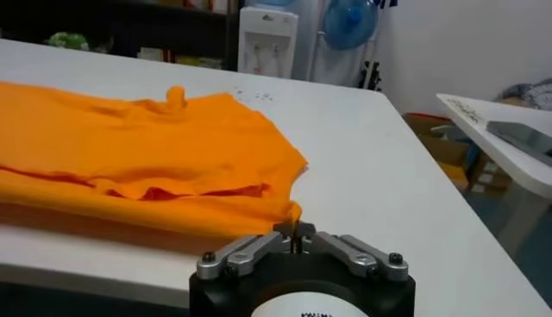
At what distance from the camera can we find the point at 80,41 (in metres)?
1.666

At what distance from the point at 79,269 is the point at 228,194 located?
5.30 inches

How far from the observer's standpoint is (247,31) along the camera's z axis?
1.456 meters

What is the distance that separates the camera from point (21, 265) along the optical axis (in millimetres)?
215

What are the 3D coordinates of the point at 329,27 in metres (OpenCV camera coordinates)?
(0.255, -0.688, 1.454)

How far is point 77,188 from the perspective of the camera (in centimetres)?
27.0

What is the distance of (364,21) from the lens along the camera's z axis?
52.21 inches

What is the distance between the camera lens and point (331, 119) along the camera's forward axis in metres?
0.529

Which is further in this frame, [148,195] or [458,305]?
[148,195]

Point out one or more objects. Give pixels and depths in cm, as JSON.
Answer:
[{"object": "shirt", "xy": [138, 142], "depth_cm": 36.7}]

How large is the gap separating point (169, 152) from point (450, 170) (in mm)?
1793

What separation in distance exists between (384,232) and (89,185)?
29.6 centimetres

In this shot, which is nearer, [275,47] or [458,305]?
[458,305]

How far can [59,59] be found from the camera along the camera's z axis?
2.163 feet

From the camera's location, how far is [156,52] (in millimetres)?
1797

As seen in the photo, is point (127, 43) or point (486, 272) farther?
point (127, 43)

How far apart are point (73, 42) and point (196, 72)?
1.485 meters

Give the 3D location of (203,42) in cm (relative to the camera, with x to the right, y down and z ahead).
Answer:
(-49.3, -77.2, 184.5)
